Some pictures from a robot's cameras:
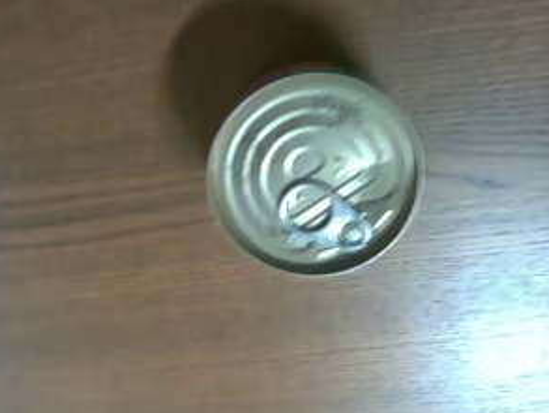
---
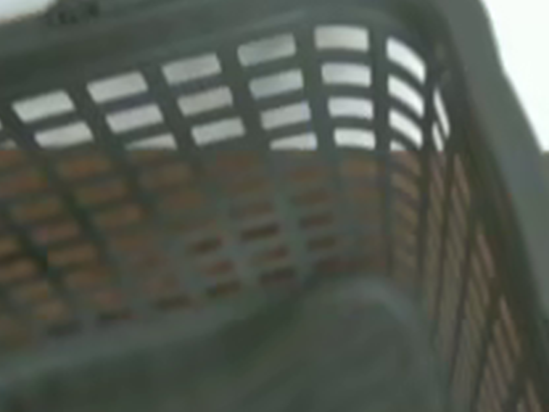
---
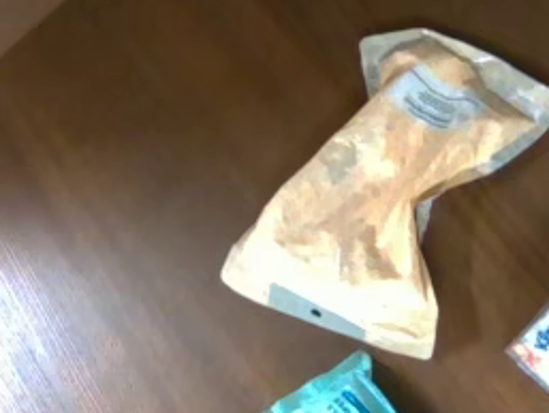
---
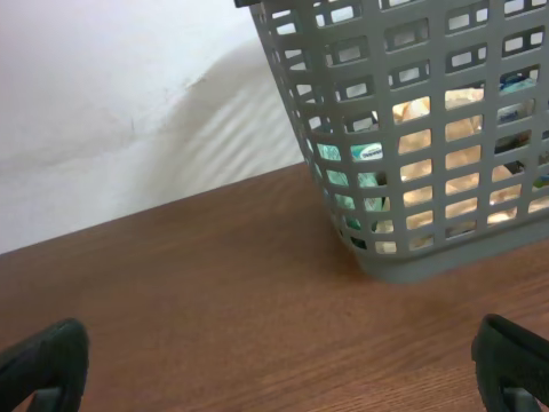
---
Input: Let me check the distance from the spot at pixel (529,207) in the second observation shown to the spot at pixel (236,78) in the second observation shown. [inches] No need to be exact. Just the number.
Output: 7
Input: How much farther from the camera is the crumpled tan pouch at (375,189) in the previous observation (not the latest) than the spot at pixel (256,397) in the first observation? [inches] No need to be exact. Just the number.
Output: 6
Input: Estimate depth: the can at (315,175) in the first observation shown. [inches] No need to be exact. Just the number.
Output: 9
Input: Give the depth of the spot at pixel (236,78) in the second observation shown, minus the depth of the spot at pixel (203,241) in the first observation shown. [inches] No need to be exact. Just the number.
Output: 6
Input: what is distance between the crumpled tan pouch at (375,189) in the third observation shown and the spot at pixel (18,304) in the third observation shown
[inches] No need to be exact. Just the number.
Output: 11
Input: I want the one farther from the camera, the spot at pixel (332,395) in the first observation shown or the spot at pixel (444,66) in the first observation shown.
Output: spot at pixel (332,395) in the first observation shown
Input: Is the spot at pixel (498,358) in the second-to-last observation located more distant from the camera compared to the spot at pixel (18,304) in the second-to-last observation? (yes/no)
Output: No.
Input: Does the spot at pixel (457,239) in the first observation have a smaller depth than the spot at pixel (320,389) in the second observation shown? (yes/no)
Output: Yes.
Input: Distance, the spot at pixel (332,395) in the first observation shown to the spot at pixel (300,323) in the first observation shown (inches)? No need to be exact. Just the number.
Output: 2
